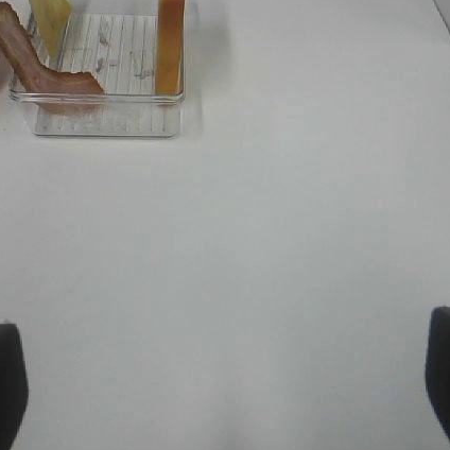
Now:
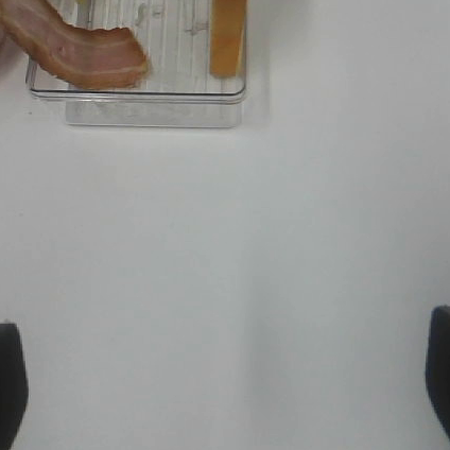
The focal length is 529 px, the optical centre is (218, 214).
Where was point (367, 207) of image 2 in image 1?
[283, 190]
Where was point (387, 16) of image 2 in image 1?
[288, 70]
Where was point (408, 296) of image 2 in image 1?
[319, 250]
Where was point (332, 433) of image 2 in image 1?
[265, 355]
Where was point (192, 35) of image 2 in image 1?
[141, 79]
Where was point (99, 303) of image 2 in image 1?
[59, 263]
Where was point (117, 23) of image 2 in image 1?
[81, 70]
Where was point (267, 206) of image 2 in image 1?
[203, 190]
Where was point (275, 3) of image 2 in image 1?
[204, 61]
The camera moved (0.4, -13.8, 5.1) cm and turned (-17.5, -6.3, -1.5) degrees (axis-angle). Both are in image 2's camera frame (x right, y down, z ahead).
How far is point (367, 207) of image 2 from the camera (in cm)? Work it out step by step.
Match in image 1: (283, 190)
Lens distortion: small
Corrected for the turn = (283, 190) rotated by (17.5, 6.3, 1.5) degrees = (353, 21)
Shift in y = 21 - 207 = -186 px
Pixels from centre = 21 - 214 = -193 px
Depth = (focal length * move down - pixels from centre * move ahead) / shift = (529 * (-13.8) - (-193) * 5.1) / (-186) = (-7300.2 - (-984.3)) / (-186) = -6315.9 / (-186) = 34.0 cm
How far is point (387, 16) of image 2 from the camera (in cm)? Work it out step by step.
Match in image 1: (288, 70)
Lens distortion: small
Corrected for the turn = (288, 70) rotated by (17.5, 6.3, 1.5) degrees = (371, -129)
Shift in y = -129 - 16 = -145 px
Pixels from centre = -129 - 214 = -343 px
Depth = (focal length * move down - pixels from centre * move ahead) / shift = (529 * (-13.8) - (-343) * 5.1) / (-145) = (-7300.2 - (-1749.3)) / (-145) = -5550.9 / (-145) = 38.3 cm
